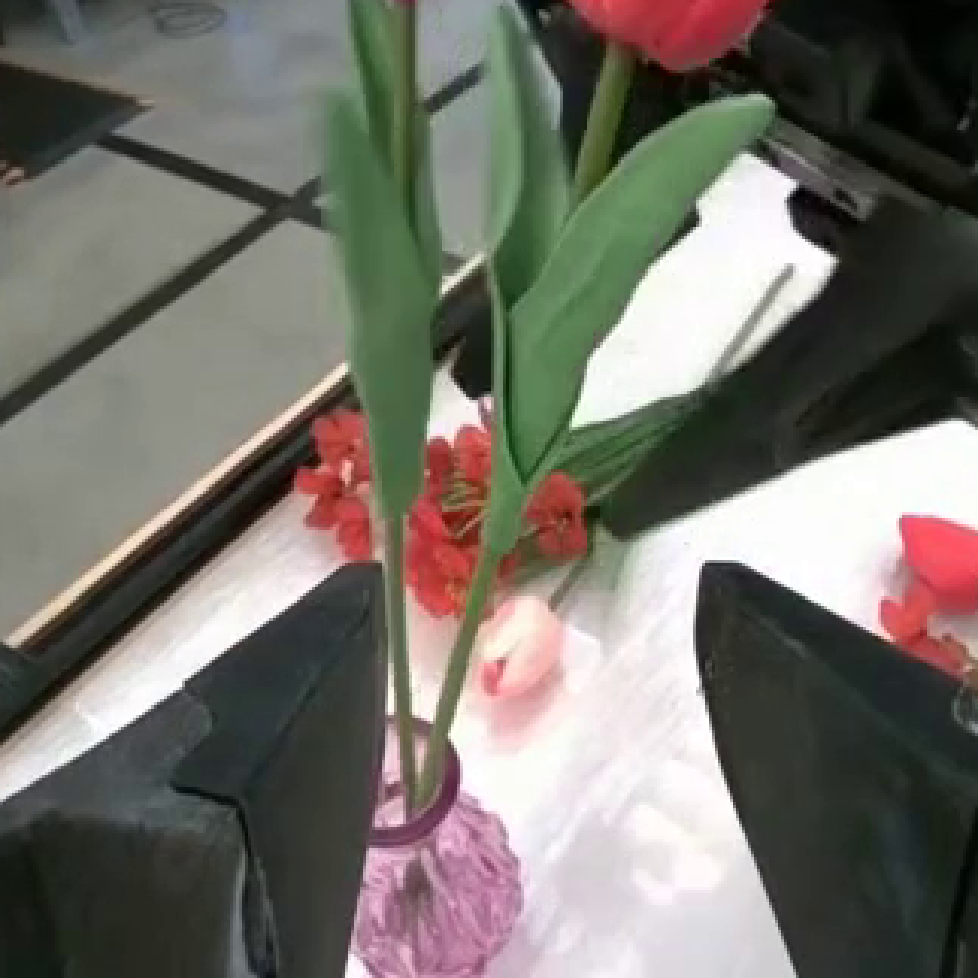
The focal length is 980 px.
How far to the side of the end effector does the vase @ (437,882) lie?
left by 1.5 centimeters
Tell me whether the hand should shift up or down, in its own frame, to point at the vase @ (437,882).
down
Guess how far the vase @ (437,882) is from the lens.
approximately 27.5 centimeters
